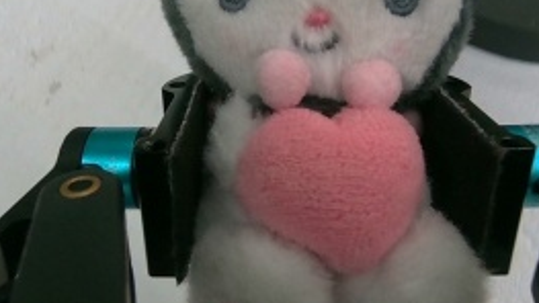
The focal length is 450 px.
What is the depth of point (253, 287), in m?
0.071
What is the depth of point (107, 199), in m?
0.065
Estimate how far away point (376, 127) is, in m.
0.072
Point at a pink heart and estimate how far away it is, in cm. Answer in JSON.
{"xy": [333, 170], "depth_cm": 6.8}
